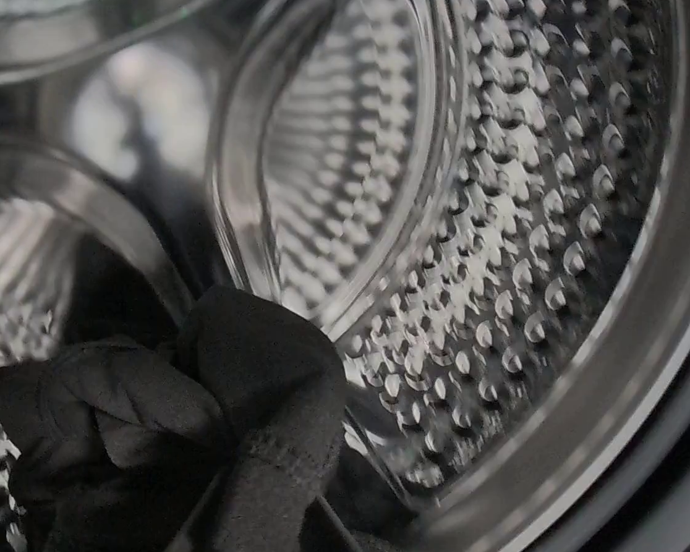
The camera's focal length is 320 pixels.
[request] distance camera the spot at pixel (179, 258)
Reply in plain English.
[reply] Somewhere near 185 millimeters.
[request] Need the farther of the spot at pixel (315, 250) and the spot at pixel (91, 259) from the camera. Reply in plain English.
[reply] I'd go with the spot at pixel (315, 250).
[request] Estimate the camera's range to the spot at pixel (106, 242). Reply in plain English.
[reply] Roughly 157 millimeters.
[request] From this vantage point, how far off is the spot at pixel (132, 50)? Reply in plain English.
[reply] 118 millimeters.
[request] What depth would a depth sensor at the camera report for the spot at pixel (367, 149)? Reply in plain English.
[reply] Around 254 millimeters.
[request] What's the depth of the spot at pixel (214, 71) in this frame? Reply in plain English.
[reply] It's about 147 millimeters away.
